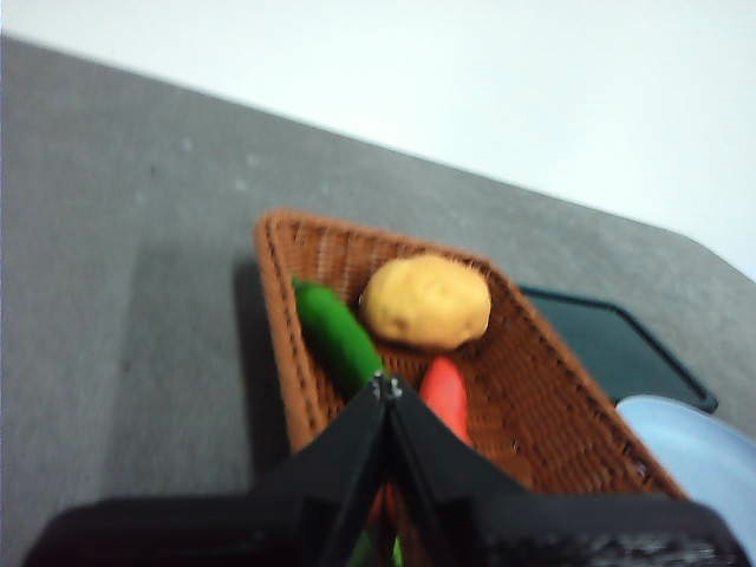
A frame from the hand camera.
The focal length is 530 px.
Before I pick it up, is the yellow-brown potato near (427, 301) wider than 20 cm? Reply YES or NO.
NO
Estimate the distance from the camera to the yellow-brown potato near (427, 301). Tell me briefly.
32.8 cm.
